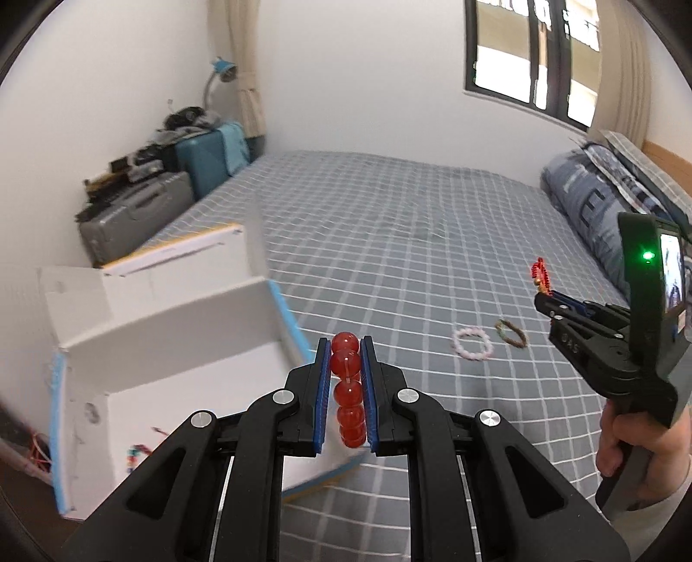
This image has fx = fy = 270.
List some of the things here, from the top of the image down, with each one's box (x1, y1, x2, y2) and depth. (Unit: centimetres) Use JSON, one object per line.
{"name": "teal towel", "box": [218, 121, 250, 176], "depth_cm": 104.3}
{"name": "teal suitcase", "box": [176, 131, 229, 201], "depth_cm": 87.3}
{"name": "gray suitcase", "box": [79, 172, 194, 265], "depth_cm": 64.1}

